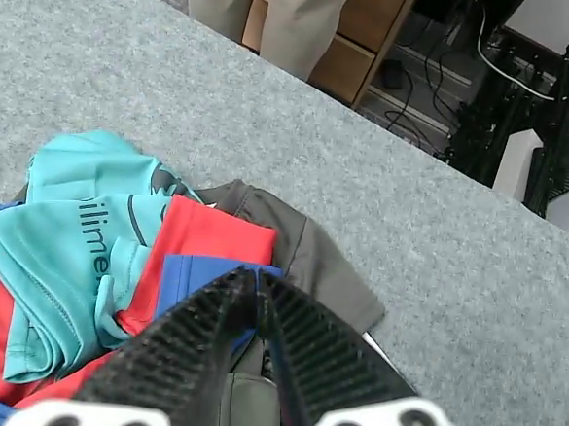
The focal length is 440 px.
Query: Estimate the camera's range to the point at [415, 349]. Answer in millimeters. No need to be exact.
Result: 360
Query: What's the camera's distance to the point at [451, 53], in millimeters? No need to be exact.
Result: 1436
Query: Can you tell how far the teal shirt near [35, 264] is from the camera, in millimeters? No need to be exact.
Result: 283
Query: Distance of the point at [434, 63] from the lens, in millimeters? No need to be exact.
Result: 1412
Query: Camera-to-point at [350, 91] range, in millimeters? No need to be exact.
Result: 1234
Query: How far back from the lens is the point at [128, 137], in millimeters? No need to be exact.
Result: 392
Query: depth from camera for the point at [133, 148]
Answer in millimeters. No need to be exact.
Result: 386
